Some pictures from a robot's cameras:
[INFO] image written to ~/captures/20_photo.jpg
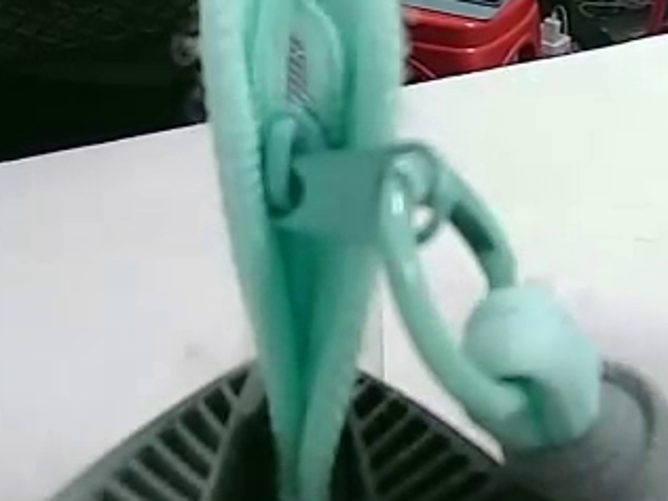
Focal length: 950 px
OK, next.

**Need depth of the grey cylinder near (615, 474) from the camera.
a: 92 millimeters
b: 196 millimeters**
a

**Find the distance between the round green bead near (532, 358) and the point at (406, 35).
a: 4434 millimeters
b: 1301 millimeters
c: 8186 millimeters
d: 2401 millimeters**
b

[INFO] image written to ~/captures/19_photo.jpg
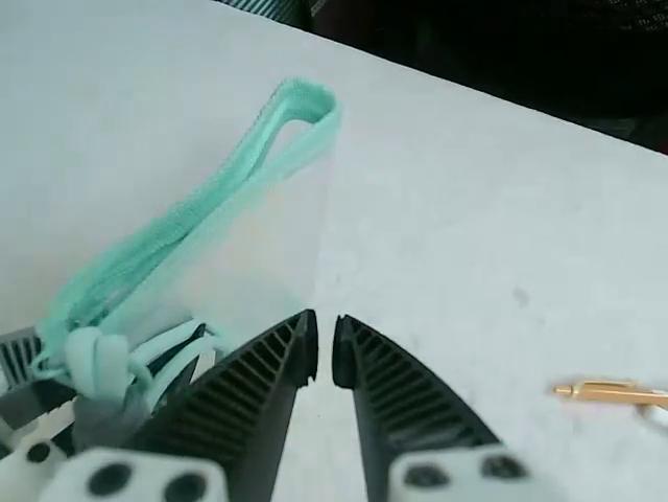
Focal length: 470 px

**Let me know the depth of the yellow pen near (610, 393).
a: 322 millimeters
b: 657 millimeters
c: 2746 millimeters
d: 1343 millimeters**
a

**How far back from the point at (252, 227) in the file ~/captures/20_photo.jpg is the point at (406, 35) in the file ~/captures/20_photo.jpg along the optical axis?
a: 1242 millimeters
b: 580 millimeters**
a

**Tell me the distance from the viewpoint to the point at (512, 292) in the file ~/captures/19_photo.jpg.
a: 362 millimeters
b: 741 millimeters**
a

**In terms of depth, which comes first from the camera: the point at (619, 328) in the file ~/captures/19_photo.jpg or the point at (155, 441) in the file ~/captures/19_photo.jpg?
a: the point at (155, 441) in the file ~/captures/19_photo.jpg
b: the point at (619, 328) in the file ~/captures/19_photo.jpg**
a

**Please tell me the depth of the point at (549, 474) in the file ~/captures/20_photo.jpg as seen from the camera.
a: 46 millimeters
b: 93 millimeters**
b

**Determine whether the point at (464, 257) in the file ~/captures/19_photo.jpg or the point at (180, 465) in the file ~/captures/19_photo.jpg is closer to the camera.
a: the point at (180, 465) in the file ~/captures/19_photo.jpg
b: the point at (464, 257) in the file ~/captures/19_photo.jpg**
a

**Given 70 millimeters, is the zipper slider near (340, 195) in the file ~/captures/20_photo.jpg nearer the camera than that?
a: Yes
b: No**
b

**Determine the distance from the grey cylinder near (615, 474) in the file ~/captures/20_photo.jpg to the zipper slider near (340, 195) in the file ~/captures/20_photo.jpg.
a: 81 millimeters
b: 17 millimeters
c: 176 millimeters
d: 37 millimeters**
d

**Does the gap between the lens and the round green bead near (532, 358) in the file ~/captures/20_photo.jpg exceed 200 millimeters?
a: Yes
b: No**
b

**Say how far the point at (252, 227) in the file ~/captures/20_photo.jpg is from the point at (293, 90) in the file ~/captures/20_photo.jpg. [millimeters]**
16 millimeters.

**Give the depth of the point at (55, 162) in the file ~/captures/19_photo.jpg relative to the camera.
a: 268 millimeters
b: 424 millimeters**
b

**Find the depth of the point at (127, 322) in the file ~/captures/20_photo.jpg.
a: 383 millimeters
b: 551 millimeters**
a

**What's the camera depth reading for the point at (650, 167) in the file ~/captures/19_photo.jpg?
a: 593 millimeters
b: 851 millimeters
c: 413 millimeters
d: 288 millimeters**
c

